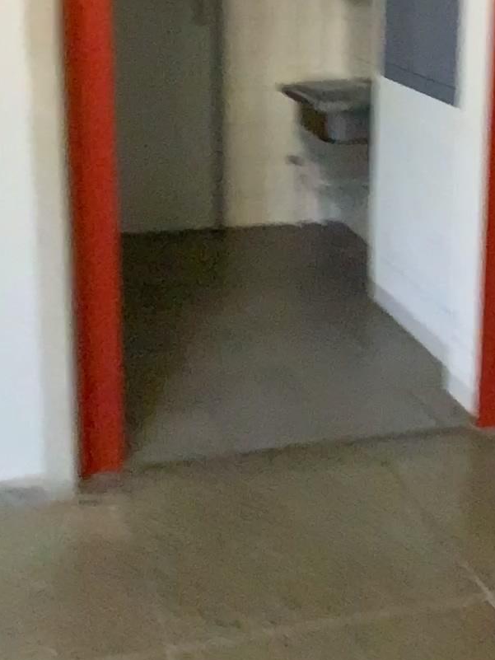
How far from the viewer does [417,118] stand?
4.14 metres

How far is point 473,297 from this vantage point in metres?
3.56

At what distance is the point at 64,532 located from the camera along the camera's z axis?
3065 mm

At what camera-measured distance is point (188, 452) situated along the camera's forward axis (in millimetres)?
3474

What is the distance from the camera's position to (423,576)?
2865 mm

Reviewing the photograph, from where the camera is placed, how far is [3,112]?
293 centimetres

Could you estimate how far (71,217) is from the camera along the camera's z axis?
308 centimetres

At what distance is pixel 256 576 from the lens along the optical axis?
2.88 meters

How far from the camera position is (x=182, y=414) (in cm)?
371
